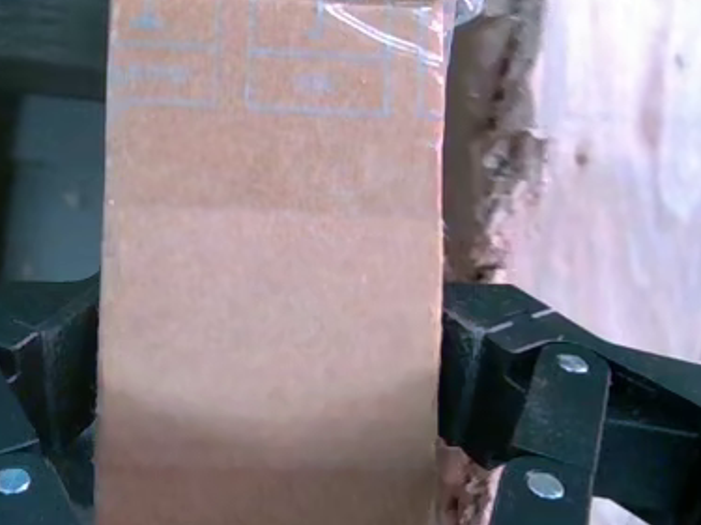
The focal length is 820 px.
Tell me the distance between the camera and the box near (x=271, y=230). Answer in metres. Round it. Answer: 0.12 metres.
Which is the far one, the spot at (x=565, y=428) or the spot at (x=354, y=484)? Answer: The spot at (x=354, y=484).
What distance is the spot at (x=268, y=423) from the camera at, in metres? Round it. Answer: 0.12 metres.
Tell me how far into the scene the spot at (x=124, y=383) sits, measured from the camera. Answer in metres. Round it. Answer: 0.12 metres.
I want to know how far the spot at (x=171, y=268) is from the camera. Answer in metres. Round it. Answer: 0.12 metres.
